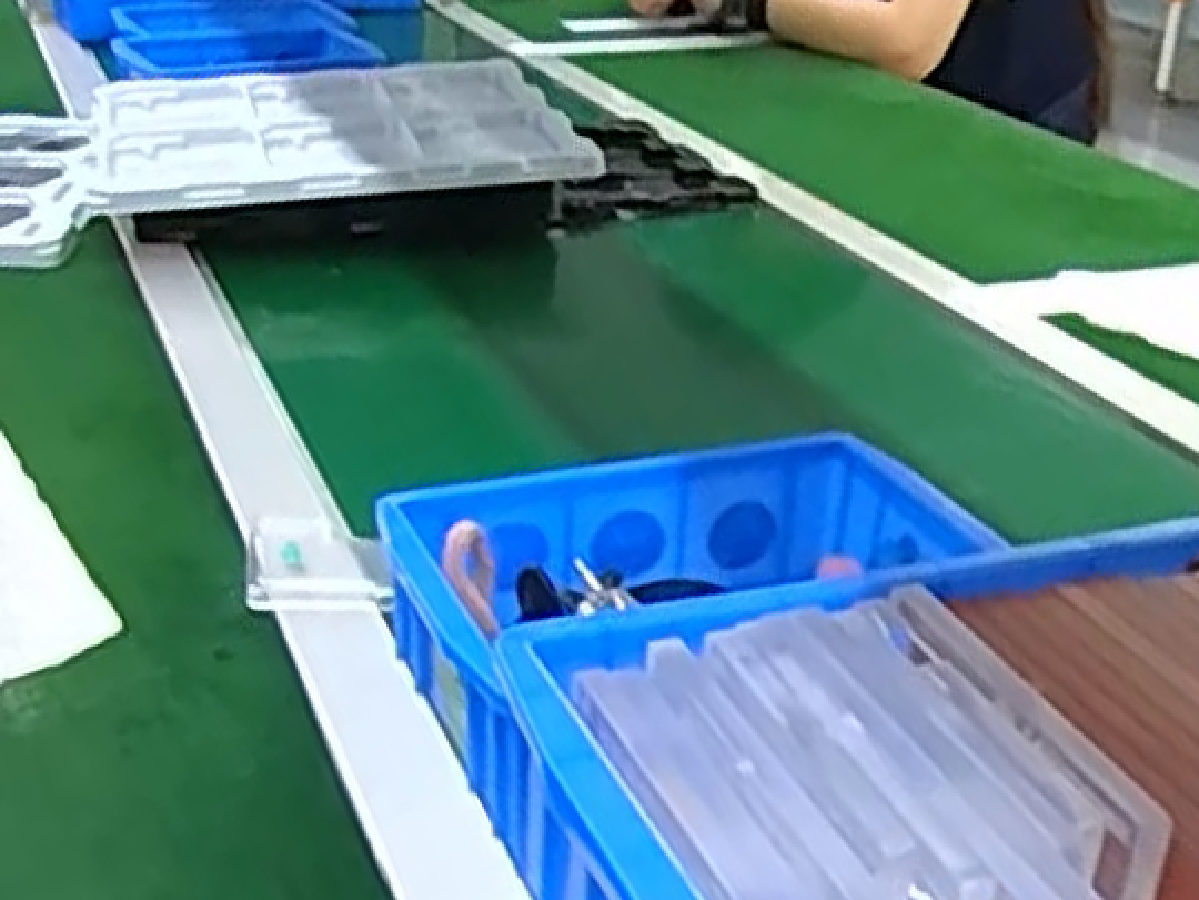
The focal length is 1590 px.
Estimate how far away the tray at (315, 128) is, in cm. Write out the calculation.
Opposite edges: (92, 179), (599, 148)
Actual size ≈ 36.2 cm
Size in the image = √((599 - 92)² + (179 - 148)²) = 508 px
Distance from the camera = focal length × actual size / size in the image = 1590 × 36.2 / 508 = 113.3 cm
